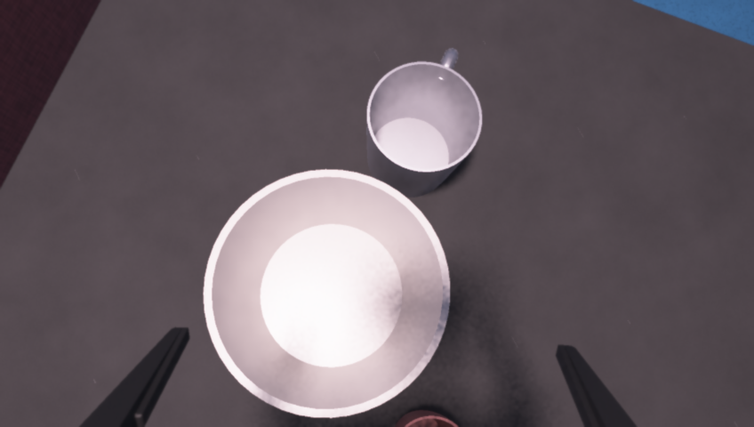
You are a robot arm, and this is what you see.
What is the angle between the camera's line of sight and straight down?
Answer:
11°
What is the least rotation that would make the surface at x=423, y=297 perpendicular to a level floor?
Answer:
13°
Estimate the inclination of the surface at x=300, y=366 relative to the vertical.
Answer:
16°
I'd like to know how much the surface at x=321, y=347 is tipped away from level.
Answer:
0°
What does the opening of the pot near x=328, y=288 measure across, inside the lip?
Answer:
5.4 in
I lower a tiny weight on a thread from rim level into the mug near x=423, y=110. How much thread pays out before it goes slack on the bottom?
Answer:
3.4 in
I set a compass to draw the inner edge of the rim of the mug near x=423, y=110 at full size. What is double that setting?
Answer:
2.7 in
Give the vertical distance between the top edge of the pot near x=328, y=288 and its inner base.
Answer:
3.0 in
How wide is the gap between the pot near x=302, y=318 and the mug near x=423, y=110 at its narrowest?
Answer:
0.5 in
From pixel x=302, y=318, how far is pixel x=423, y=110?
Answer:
7.0 in
